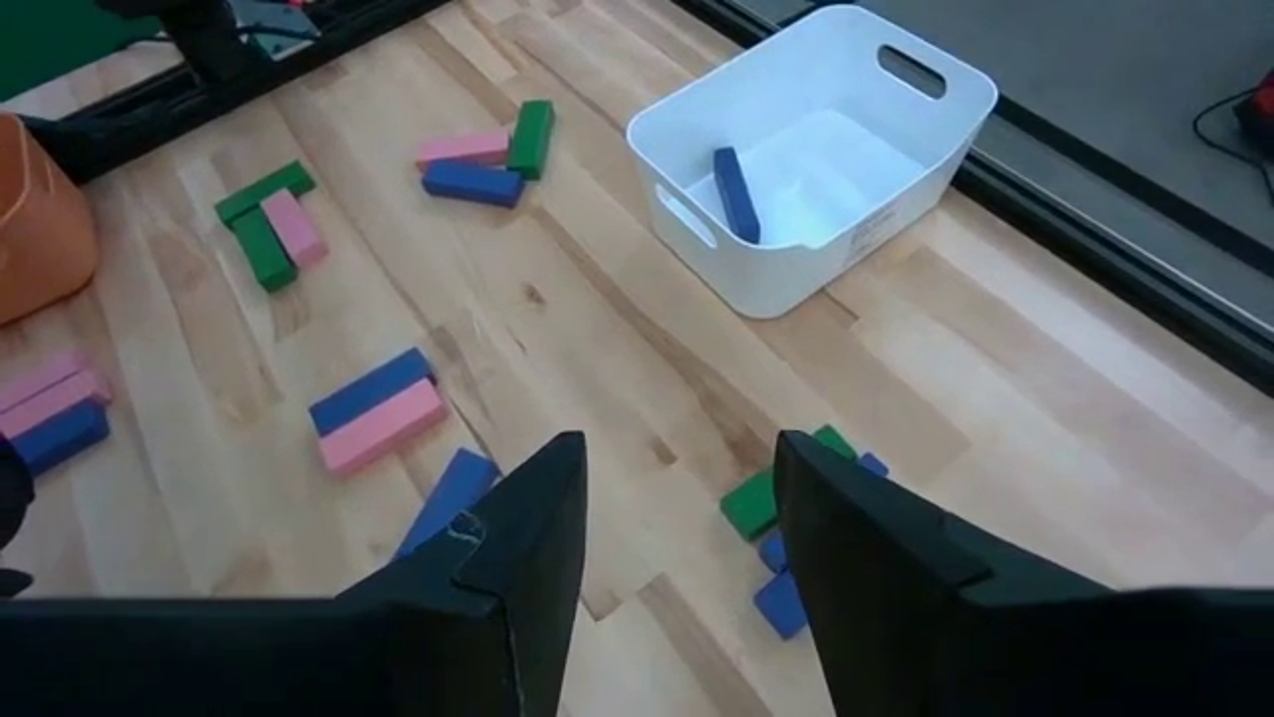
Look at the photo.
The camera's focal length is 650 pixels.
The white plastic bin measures 21.1 cm across.
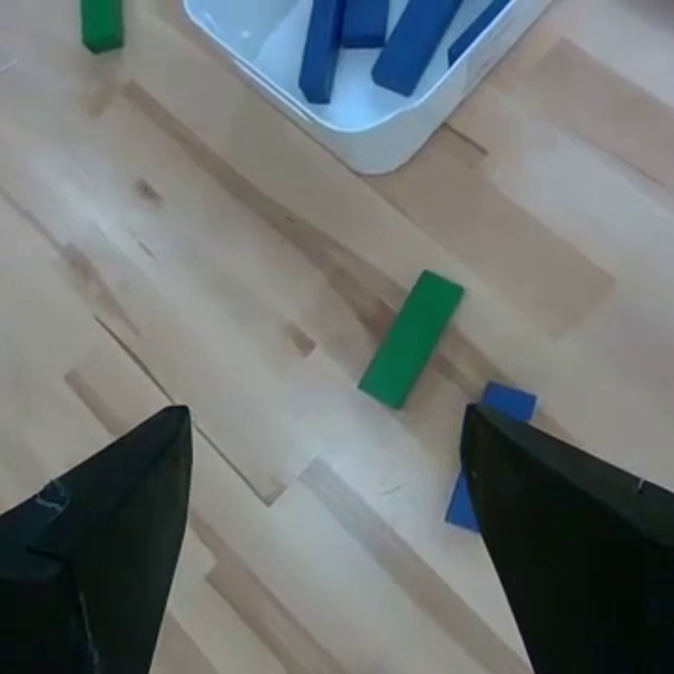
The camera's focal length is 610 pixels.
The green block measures 2.6 cm across.
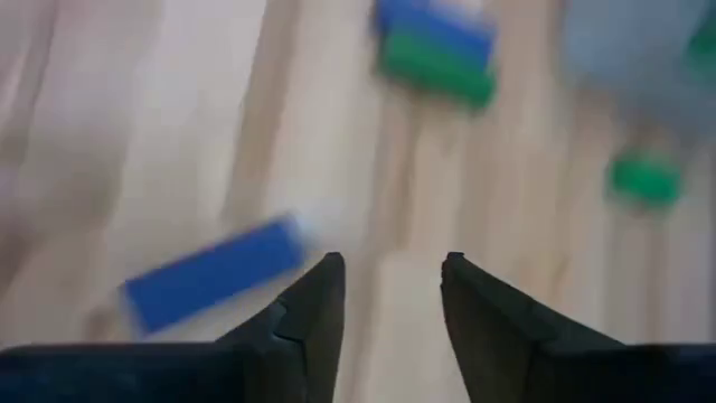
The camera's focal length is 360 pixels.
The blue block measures 2.5 cm across.
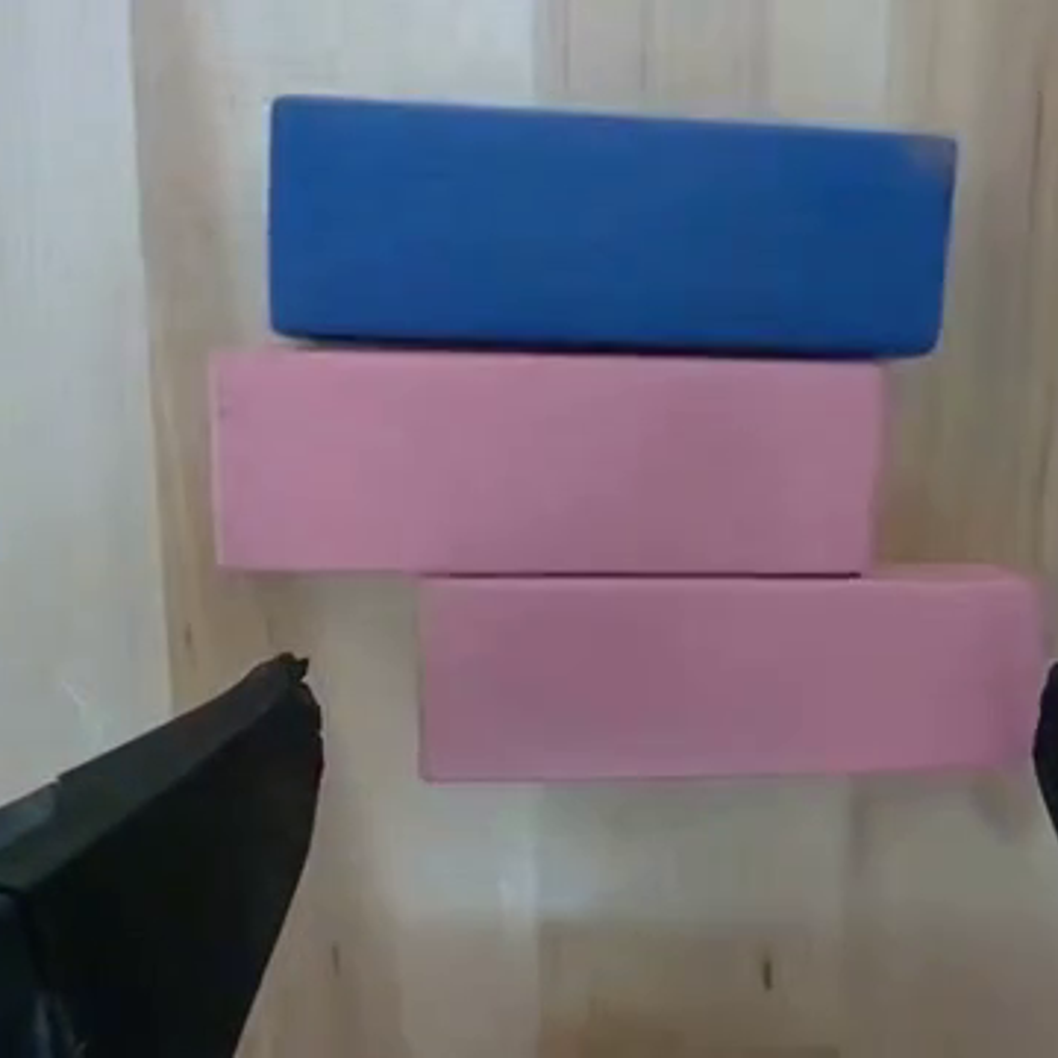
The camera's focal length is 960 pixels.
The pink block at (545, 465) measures 2.4 cm across.
